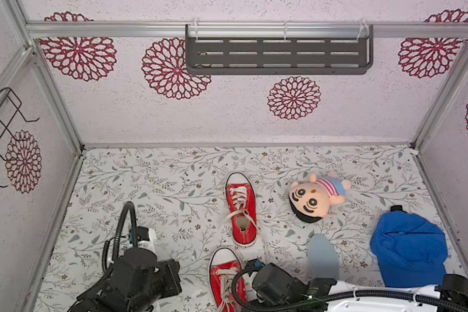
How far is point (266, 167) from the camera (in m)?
1.181
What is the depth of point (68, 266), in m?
0.960
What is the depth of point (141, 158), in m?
1.212
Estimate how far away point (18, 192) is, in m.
0.949
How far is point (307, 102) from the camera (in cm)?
116.7
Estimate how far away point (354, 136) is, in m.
1.273
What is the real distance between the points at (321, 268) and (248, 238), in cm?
20.7
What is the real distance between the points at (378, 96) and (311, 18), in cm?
36.1
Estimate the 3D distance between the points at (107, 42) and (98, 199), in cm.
45.6
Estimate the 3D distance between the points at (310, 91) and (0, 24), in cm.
85.0
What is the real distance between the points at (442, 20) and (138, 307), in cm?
101.6
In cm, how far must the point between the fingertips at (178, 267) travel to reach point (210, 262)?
14.4
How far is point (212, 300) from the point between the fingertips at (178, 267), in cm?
14.9
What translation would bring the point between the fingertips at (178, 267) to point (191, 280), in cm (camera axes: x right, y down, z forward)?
1.3, 6.6, 13.7
